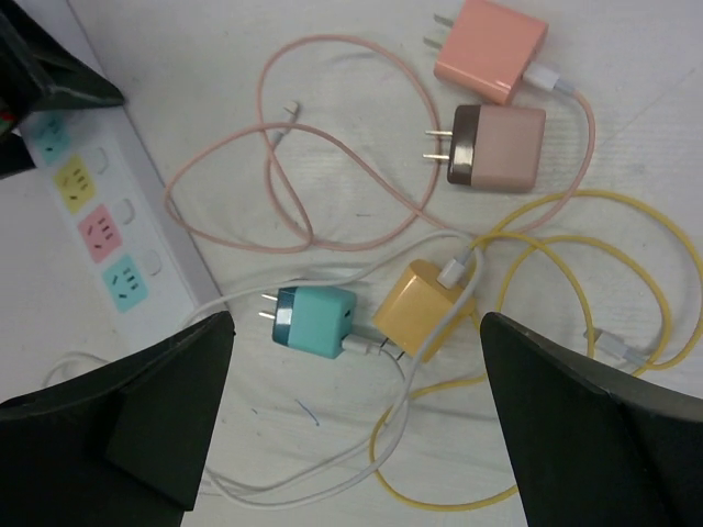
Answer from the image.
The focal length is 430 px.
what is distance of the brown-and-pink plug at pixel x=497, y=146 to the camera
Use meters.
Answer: The brown-and-pink plug at pixel x=497, y=146 sits about 0.216 meters away.
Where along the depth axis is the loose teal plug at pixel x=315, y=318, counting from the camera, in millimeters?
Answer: Somewhere near 263 millimeters.
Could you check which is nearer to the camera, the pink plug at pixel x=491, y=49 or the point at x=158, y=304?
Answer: That would be the pink plug at pixel x=491, y=49.
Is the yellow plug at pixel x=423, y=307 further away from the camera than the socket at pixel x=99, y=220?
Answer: No
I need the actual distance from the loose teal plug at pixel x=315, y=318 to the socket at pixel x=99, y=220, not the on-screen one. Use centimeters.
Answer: Approximately 18.2 centimeters.
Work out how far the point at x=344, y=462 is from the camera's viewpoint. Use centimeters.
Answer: Close to 30.0 centimeters.
